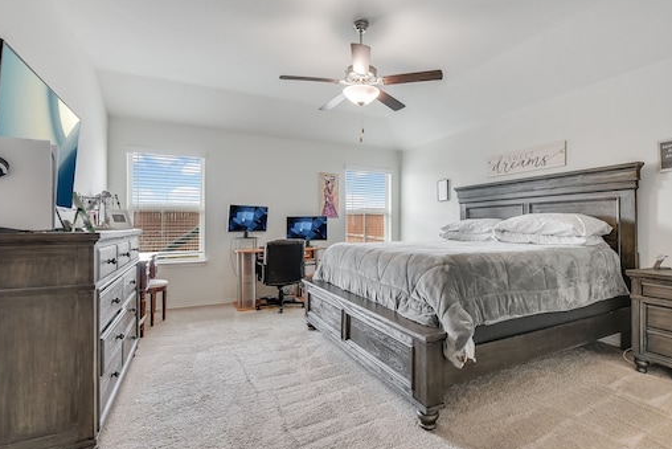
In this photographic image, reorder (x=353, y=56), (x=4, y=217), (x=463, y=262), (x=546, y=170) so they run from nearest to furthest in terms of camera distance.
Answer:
(x=4, y=217) < (x=463, y=262) < (x=353, y=56) < (x=546, y=170)

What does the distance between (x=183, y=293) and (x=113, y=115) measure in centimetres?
250

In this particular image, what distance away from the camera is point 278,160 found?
5.55 meters

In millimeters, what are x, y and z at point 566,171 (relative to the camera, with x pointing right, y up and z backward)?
(2507, 571, -3513)

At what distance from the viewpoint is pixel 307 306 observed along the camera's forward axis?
374 cm

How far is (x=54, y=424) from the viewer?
1665mm

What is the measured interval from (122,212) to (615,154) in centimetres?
475

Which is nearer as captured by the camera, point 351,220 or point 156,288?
point 156,288

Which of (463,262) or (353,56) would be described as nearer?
(463,262)

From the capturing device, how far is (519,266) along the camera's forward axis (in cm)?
233

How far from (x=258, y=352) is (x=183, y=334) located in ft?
3.48

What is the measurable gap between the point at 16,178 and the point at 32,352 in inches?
30.4

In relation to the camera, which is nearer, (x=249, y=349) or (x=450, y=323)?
(x=450, y=323)

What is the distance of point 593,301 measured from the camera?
2668mm

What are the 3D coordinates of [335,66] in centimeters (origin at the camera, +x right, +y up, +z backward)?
(1, 173, -377)

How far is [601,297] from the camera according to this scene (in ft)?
8.92

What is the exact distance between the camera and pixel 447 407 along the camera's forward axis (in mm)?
2140

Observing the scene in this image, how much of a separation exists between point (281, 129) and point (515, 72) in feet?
10.9

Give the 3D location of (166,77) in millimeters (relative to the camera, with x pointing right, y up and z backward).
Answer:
(-1979, 1734, -4224)

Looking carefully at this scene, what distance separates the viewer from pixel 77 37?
3352mm

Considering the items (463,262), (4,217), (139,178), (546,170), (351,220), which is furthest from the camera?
(351,220)

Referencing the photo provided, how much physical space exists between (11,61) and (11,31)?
43 cm

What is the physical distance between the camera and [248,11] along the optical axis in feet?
9.30
